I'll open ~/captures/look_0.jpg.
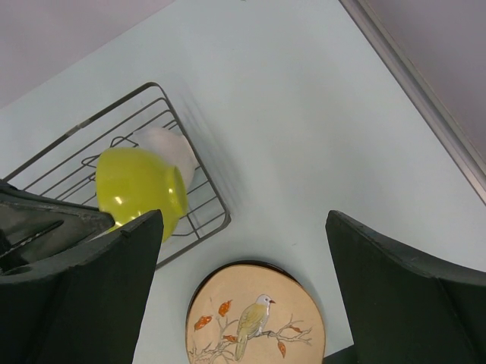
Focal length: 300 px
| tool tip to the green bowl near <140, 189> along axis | 7.7 cm |
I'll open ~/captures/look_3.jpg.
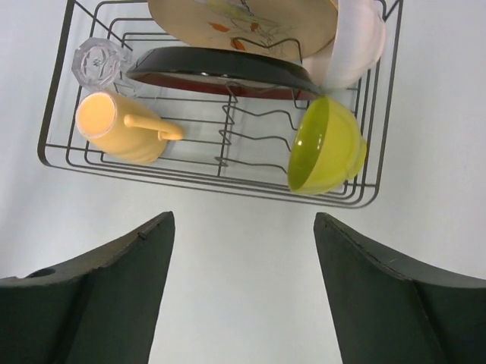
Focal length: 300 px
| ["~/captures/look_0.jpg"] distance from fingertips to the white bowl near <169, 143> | 29.6 cm |
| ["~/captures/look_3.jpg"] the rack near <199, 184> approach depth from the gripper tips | 18.9 cm |
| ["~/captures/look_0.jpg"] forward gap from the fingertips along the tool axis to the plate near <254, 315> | 4.6 cm |
